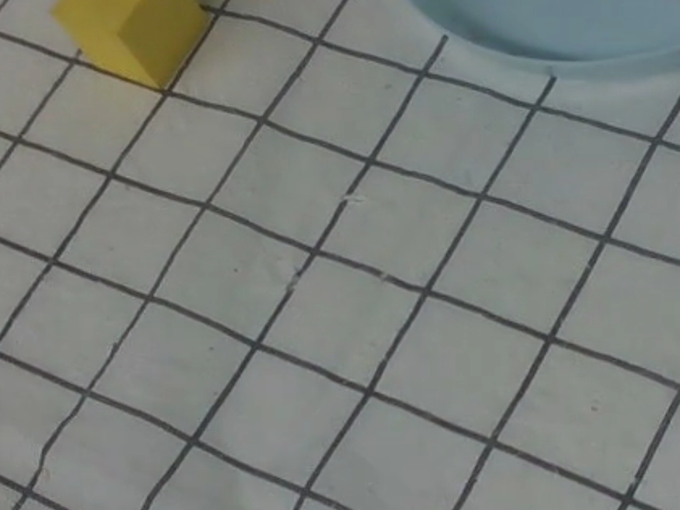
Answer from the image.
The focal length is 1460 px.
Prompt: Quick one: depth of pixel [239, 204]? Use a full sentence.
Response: The range from the camera to pixel [239, 204] is 556mm.

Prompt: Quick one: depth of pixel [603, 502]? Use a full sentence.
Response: The range from the camera to pixel [603, 502] is 442mm.

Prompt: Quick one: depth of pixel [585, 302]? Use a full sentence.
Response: The range from the camera to pixel [585, 302] is 480mm.

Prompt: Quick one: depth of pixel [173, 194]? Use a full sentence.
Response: The range from the camera to pixel [173, 194] is 571mm.

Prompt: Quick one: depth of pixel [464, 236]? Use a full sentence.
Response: The range from the camera to pixel [464, 236] is 512mm.

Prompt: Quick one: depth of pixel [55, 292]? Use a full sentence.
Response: The range from the camera to pixel [55, 292] is 566mm.

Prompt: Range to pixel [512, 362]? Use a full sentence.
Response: The depth of pixel [512, 362] is 479mm.

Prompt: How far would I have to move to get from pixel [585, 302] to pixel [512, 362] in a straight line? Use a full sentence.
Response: In the real scene, pixel [585, 302] and pixel [512, 362] are separated by 31mm, point to point.

